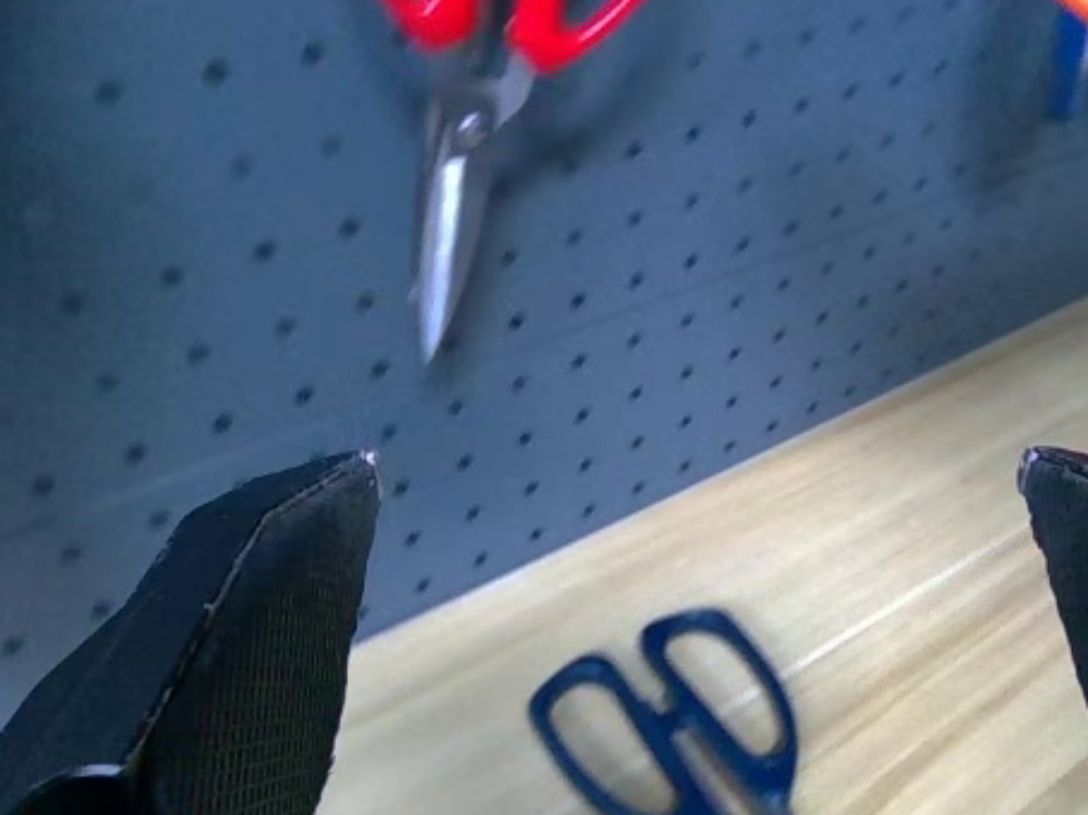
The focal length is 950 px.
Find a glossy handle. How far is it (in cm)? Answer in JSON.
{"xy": [768, 773], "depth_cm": 29.6}
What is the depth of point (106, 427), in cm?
26.2
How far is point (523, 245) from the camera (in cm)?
30.4
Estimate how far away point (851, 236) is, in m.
0.39
